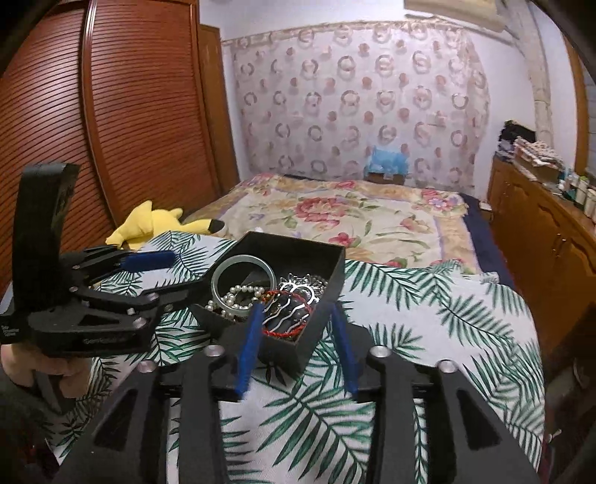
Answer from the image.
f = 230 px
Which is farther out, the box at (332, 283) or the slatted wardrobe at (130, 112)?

The slatted wardrobe

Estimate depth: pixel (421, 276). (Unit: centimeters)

26.7 centimeters

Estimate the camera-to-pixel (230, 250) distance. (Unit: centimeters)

26.5 centimeters

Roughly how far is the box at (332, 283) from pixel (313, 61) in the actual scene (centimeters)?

208.0 centimeters

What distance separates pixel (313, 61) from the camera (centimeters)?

147.0 centimeters

